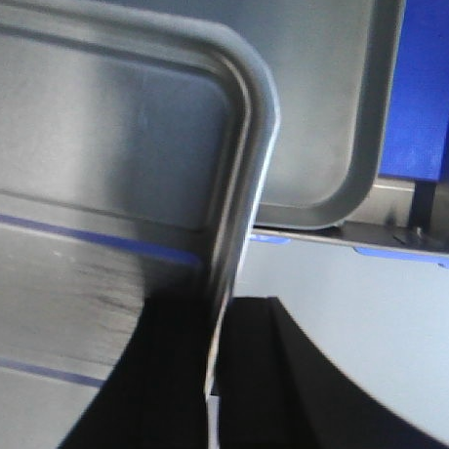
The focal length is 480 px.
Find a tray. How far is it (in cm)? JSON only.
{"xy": [83, 143], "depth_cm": 11.5}
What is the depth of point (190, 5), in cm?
25.8
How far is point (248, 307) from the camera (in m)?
0.100
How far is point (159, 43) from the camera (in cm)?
11.0
